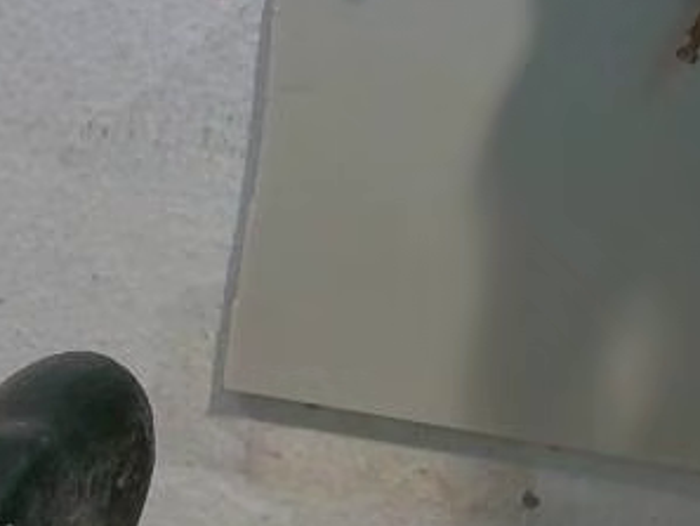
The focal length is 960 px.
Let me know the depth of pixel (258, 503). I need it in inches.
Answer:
Roughly 10.8 inches.
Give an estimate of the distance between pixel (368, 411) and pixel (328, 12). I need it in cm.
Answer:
Around 10.7 centimeters, point to point.
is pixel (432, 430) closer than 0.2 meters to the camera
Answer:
no
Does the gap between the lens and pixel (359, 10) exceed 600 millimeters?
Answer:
no
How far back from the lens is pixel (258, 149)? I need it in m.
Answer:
The camera is 0.258 meters from pixel (258, 149).
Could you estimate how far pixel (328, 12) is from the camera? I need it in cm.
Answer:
25.1 centimeters or so.
